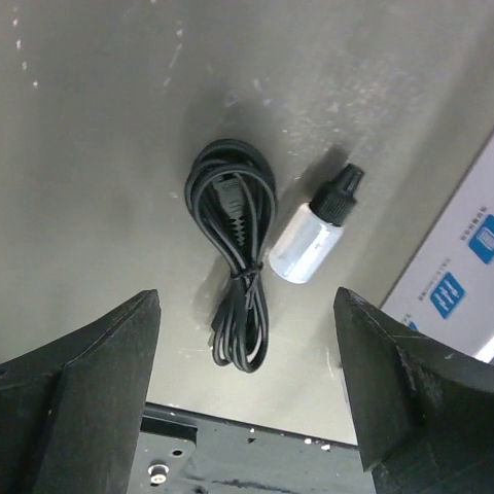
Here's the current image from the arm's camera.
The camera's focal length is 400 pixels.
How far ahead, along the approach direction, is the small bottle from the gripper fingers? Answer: 2.8 centimetres
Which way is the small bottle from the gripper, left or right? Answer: right
